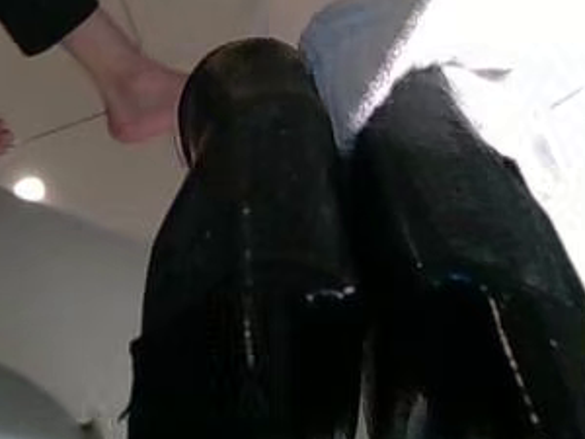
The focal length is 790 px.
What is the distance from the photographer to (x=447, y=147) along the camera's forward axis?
0.067m

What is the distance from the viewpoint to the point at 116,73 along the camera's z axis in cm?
89.9

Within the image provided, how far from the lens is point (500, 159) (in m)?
0.069

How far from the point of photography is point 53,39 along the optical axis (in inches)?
34.19

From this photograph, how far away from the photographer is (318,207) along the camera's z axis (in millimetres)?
65

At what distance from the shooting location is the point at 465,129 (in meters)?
0.069

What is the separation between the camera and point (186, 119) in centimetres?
8.1
